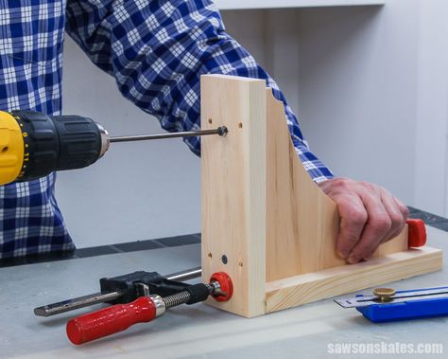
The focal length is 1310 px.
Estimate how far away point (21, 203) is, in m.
1.663
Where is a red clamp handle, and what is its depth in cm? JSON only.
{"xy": [111, 320], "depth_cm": 129.4}
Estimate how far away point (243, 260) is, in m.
1.387
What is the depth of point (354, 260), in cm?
150.5
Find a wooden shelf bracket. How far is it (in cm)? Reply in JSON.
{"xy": [275, 211], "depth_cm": 142.1}
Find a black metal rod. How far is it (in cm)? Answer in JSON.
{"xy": [169, 134], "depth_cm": 136.0}
